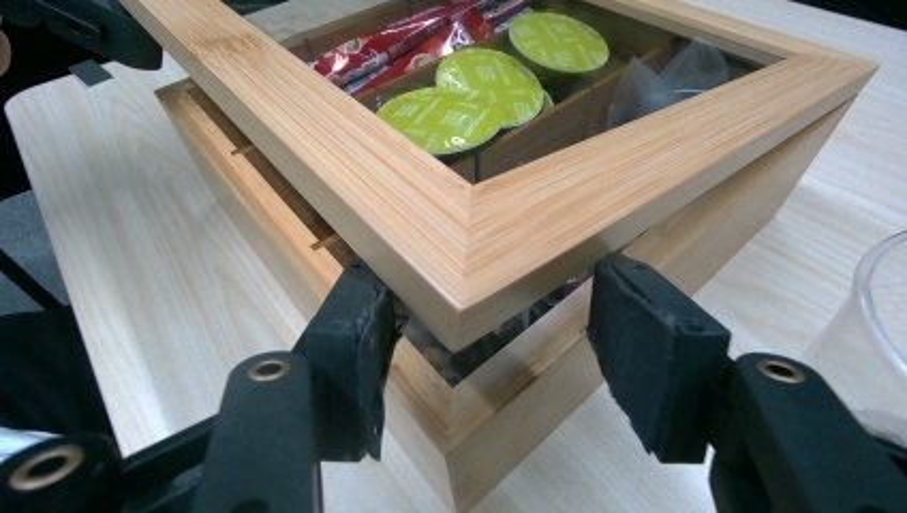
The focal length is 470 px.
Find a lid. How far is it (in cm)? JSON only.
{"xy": [552, 37], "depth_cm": 23.8}
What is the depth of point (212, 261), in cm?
25.2
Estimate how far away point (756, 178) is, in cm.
17.2
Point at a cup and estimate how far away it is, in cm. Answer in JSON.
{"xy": [858, 353], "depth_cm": 11.5}
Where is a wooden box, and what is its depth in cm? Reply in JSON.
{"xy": [662, 187], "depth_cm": 10.0}
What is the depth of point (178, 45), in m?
0.16
